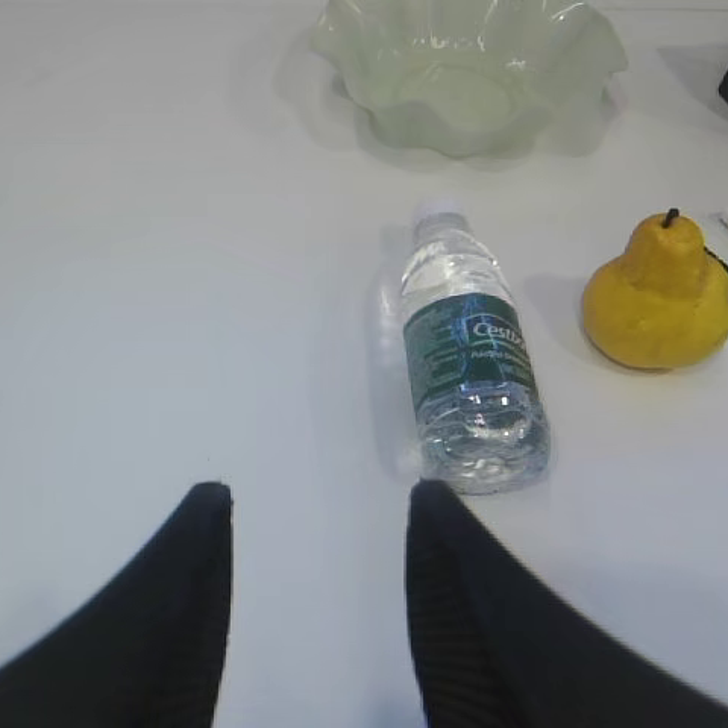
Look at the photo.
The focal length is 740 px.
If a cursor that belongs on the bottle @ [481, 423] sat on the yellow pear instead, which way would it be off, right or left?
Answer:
right
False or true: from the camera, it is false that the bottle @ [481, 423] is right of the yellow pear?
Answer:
true
